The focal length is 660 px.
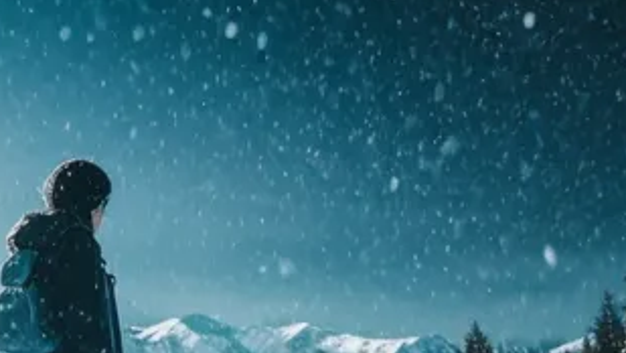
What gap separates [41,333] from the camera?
3.93m

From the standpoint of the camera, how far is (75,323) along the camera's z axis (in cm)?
386

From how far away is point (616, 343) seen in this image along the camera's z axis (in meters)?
40.7

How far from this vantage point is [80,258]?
4097mm

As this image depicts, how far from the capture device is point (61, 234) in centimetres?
417

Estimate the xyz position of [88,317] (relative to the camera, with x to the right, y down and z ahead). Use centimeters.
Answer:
(-140, 88, 386)

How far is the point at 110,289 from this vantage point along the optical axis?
4351 mm

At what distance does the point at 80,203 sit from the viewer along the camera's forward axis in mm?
4371

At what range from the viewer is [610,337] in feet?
139

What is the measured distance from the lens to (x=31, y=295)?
3.96m
